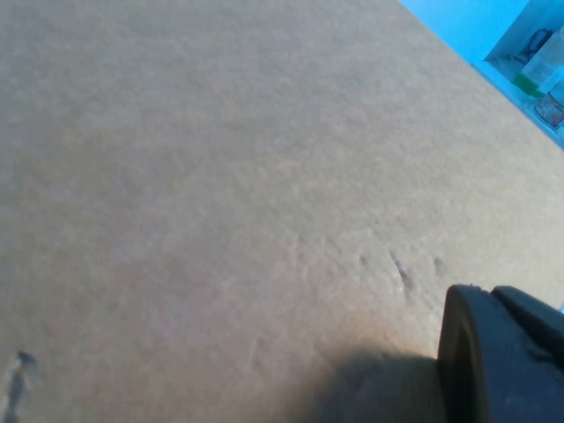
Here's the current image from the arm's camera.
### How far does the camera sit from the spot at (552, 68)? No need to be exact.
Looks like 38 inches.

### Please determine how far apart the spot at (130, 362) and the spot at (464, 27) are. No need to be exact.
Around 31 inches, point to point.

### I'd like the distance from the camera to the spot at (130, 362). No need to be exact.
Close to 4 inches.

